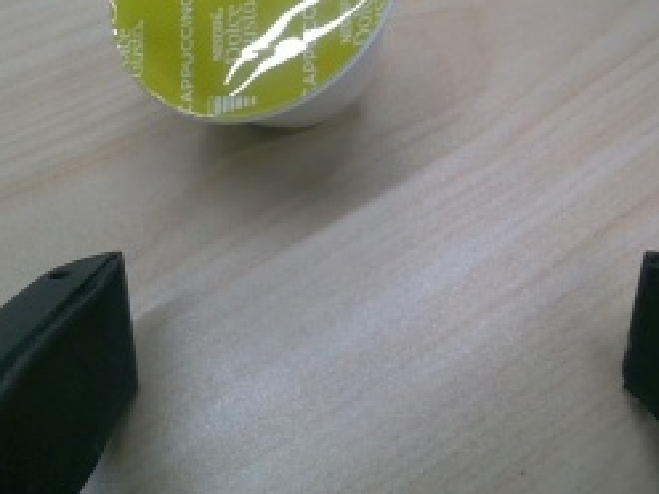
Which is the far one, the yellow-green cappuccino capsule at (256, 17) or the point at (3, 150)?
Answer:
The point at (3, 150).
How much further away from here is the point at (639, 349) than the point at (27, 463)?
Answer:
About 24 mm.
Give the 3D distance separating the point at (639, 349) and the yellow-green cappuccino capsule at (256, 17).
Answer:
About 82 mm.
